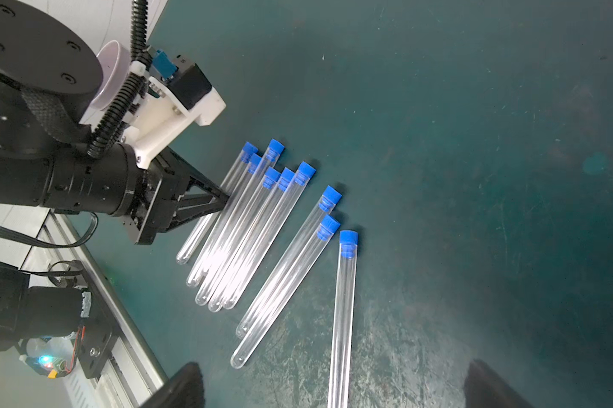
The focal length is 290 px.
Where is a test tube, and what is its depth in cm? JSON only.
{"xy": [307, 257], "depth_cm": 26.6}
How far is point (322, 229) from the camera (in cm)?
25.9
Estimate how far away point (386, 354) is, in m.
0.213
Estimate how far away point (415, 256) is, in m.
0.222
